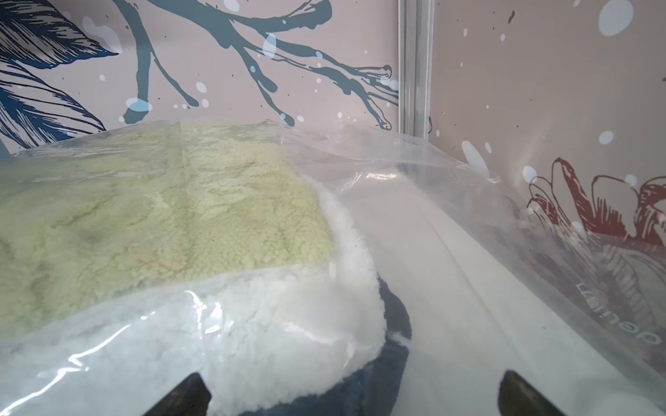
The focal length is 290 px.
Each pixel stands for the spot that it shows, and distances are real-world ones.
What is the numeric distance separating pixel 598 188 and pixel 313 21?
41.8cm

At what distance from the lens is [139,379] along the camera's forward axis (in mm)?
128

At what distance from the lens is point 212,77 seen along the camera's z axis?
0.447 m

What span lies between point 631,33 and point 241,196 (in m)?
0.310

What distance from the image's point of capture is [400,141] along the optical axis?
553 millimetres

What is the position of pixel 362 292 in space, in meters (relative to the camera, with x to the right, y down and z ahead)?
(0.018, 0.046, 0.169)

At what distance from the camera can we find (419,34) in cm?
45.1

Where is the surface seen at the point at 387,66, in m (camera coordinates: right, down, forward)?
(0.097, -0.229, 0.511)

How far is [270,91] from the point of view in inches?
18.68

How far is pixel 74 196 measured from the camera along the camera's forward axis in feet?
0.574

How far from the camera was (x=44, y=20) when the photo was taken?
0.376 m

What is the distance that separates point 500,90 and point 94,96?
1.737ft

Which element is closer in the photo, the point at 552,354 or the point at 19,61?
the point at 552,354

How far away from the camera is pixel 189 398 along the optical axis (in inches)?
3.35

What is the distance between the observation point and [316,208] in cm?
18.1

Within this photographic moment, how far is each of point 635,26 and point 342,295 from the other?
28.8 cm

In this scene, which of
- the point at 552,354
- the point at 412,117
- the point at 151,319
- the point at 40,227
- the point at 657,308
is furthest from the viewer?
the point at 412,117

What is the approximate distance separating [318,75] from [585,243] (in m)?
0.418

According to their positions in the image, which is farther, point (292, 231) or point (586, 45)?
point (586, 45)

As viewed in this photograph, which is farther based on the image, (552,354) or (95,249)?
(552,354)

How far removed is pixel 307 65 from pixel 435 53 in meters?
0.200

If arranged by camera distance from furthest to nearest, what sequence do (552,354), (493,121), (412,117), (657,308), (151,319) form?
(412,117) → (493,121) → (657,308) → (552,354) → (151,319)

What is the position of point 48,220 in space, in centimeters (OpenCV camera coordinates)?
(-14.4, 0.7, 15.5)
